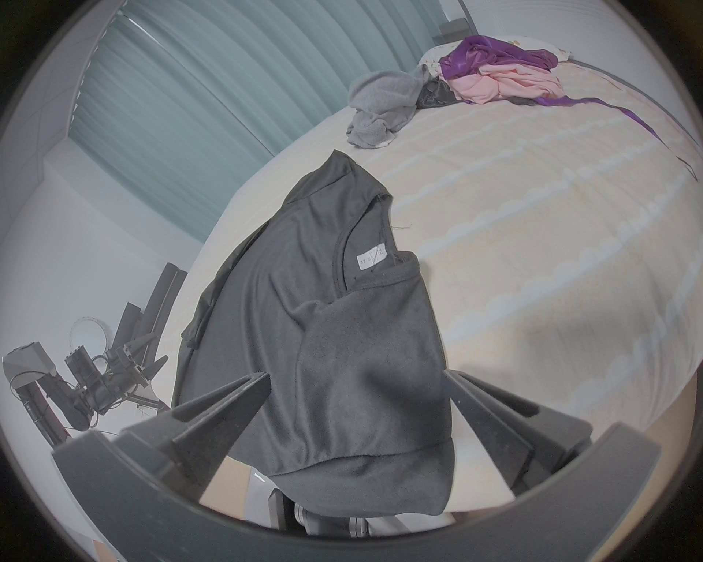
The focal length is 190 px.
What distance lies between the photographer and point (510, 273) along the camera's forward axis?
113mm

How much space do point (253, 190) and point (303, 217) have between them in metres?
0.698

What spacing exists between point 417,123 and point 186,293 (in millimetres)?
931

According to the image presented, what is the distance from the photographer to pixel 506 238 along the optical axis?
0.124 meters

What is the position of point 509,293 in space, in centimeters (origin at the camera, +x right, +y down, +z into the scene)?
(11.0, 0.9, 10.8)

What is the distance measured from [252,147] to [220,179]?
1.589 feet

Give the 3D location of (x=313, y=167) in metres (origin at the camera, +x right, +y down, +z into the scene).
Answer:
(-0.095, -0.294, 0.440)

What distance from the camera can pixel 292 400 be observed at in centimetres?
15.8

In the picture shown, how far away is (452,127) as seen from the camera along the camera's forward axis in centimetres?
23.3

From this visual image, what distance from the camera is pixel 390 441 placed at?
10.2cm

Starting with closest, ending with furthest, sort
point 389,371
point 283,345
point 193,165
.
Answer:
point 389,371
point 283,345
point 193,165

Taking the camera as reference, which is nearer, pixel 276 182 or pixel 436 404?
pixel 436 404

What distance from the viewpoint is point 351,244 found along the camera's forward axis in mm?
219

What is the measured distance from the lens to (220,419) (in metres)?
0.050

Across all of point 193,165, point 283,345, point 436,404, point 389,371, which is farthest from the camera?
point 193,165

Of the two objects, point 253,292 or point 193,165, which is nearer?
point 253,292

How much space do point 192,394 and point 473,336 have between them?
446 mm

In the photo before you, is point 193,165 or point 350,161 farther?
point 193,165

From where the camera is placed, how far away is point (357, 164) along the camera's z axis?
0.945 ft

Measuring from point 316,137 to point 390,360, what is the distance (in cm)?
89.5

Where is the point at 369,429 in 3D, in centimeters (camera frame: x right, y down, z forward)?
(1.3, 10.5, 11.4)

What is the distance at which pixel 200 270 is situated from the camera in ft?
2.075

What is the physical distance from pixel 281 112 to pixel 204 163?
33.95 inches
